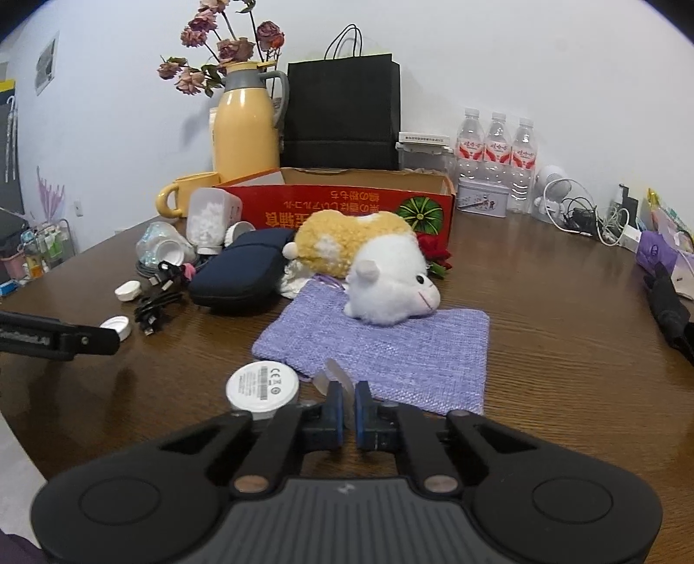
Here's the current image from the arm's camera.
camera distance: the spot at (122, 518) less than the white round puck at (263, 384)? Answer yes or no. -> yes
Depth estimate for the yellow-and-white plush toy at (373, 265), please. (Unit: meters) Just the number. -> 0.202
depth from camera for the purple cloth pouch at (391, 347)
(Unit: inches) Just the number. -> 7.9
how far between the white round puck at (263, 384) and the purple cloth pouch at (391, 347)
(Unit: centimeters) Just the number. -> 8.1
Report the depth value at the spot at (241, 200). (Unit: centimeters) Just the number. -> 40.4
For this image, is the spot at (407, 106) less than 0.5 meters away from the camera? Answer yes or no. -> no
